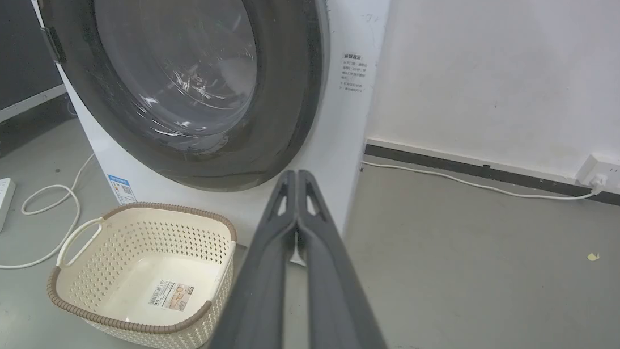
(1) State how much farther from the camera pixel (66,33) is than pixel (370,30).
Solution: 96 mm
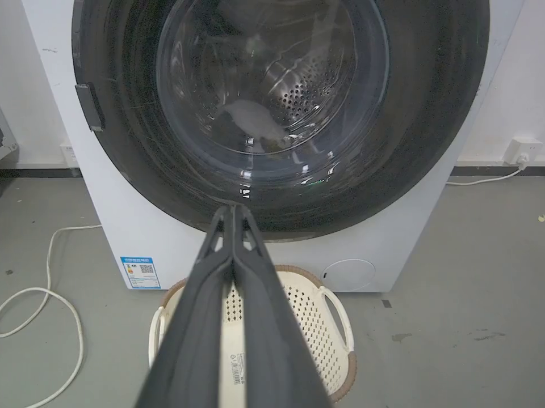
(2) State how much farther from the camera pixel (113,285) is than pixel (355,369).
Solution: 252 mm
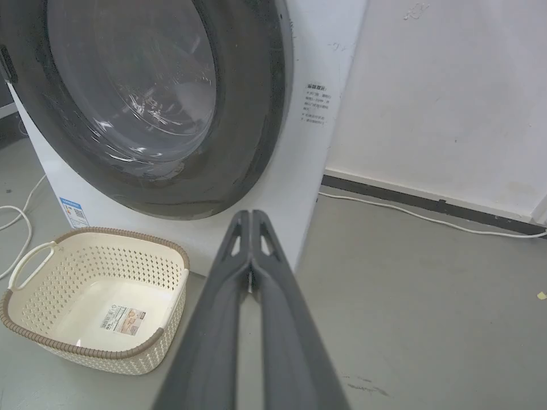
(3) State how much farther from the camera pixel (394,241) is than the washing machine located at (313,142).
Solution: 492 mm
